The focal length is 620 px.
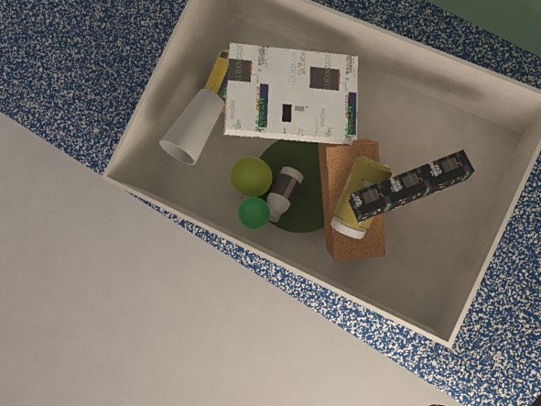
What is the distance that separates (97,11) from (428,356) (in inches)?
37.24

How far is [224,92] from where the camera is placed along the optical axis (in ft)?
3.491

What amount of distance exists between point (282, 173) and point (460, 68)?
0.362m

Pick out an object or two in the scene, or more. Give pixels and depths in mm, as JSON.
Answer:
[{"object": "box", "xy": [410, 186], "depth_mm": 936}, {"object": "bottle", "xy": [283, 192], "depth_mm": 1119}, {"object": "ball", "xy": [254, 213], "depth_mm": 1067}, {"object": "book", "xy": [291, 94], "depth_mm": 990}]

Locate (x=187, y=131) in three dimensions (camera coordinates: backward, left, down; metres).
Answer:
(-0.992, 0.133, -0.114)

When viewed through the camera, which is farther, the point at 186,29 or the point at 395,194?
the point at 186,29

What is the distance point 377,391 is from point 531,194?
2.738 ft

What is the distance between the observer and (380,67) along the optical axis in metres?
1.124

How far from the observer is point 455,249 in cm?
111.6

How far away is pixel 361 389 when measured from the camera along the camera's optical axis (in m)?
1.732

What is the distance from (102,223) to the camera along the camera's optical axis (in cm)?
191.3

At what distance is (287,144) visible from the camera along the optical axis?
1172 mm

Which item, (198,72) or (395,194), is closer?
(395,194)

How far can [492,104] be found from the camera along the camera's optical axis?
41.00 inches

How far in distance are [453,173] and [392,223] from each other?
222 millimetres

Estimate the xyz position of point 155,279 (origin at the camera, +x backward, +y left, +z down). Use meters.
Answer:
(-1.865, 0.346, 0.230)

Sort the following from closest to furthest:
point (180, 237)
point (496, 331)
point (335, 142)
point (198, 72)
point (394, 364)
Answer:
point (335, 142) → point (496, 331) → point (198, 72) → point (394, 364) → point (180, 237)

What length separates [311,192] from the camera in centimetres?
116.7
